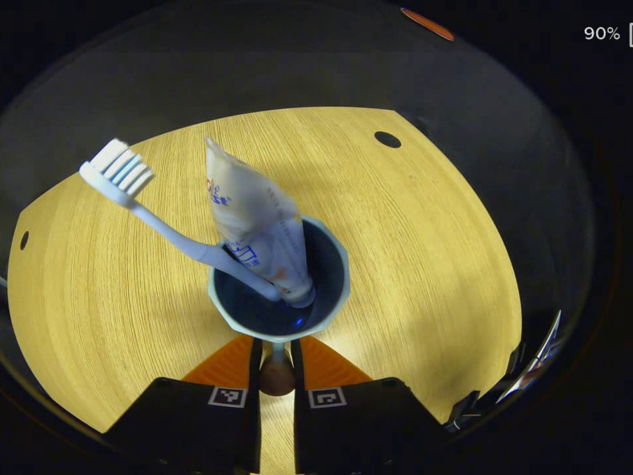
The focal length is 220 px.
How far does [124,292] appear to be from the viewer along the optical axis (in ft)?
0.613

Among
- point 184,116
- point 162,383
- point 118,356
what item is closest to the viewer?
point 162,383

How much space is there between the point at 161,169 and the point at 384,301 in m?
0.412

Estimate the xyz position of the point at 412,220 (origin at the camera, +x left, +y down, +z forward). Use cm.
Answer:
(-15.3, -3.0, 30.9)

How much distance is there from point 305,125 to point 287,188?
0.184m

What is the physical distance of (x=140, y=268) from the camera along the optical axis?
20.6 cm

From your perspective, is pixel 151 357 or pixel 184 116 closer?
pixel 151 357

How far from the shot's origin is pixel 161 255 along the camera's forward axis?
0.220 meters

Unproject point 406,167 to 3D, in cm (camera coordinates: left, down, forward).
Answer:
(-18.0, -15.1, 36.3)

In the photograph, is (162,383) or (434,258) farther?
(434,258)

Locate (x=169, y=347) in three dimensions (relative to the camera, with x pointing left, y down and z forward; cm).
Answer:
(17.1, 15.5, 17.8)

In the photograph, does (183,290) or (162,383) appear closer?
(162,383)

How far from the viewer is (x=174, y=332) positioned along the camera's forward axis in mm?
188

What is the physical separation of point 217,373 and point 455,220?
41.8 centimetres

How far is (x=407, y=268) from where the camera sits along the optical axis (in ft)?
0.898

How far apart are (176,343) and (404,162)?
0.498 metres

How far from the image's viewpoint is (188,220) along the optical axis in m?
0.245

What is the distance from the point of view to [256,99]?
30.0 cm

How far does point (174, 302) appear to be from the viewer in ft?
0.665

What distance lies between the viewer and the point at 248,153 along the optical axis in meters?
0.307

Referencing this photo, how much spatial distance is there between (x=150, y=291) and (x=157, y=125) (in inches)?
13.16

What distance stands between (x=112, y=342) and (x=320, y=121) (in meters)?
0.577

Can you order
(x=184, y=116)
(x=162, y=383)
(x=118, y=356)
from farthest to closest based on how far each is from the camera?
(x=184, y=116) > (x=118, y=356) > (x=162, y=383)
